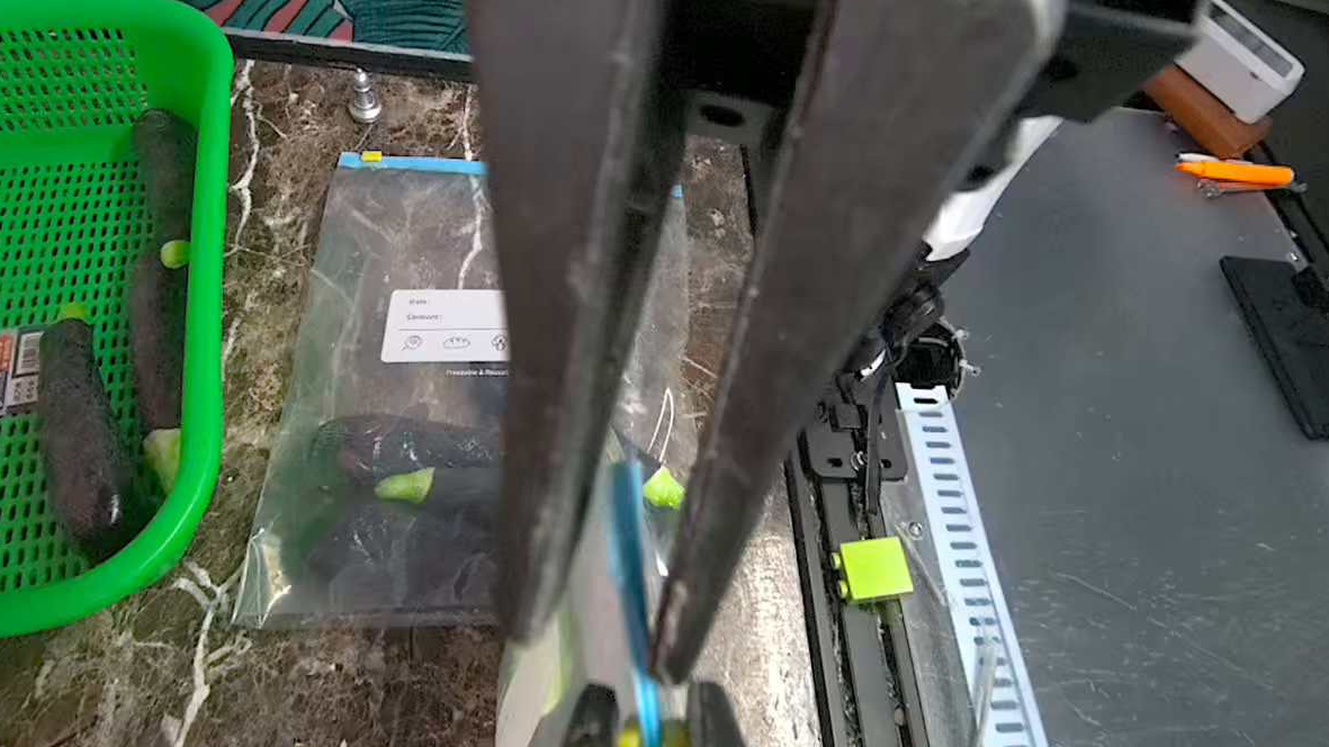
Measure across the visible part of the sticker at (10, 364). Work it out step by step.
Physical span ≈ 5.3 cm
Edge pixels: (4, 417), (15, 328)
Apparent span = √((15 − 4)² + (417 − 328)²) = 90 px
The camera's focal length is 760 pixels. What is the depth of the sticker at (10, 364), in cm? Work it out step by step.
Depth = focal length × physical span / apparent span = 760 × 5.3 / 90 = 44.8 cm
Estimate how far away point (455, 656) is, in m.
0.41
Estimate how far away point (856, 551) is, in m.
0.47
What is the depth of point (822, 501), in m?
0.50
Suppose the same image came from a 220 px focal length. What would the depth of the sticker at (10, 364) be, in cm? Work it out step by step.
Depth = focal length × physical span / apparent span = 220 × 5.3 / 90 = 13.0 cm
